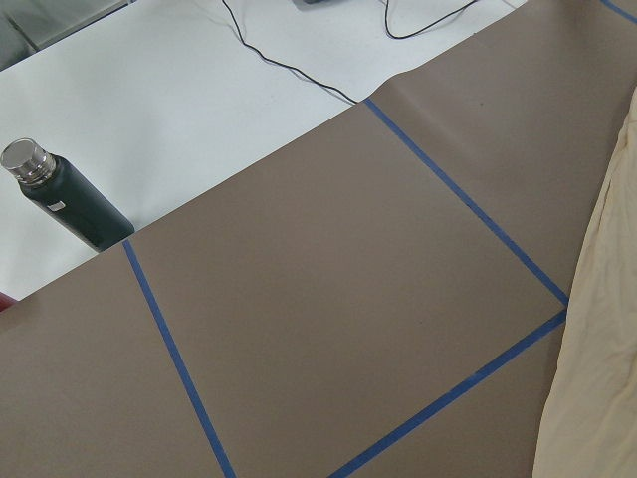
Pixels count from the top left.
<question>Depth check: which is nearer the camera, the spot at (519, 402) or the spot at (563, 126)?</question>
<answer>The spot at (519, 402)</answer>
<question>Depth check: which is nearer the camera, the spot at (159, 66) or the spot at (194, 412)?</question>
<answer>The spot at (194, 412)</answer>
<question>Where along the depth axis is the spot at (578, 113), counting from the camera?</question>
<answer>Roughly 62.0 centimeters</answer>
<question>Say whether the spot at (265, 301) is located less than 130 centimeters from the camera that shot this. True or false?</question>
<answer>True</answer>
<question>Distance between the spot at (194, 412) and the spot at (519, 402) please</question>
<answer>Roughly 34.4 centimeters</answer>
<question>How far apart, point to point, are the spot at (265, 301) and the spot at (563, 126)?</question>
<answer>Roughly 45.3 centimeters</answer>
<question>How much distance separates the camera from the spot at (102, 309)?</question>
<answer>Roughly 59.0 centimeters</answer>
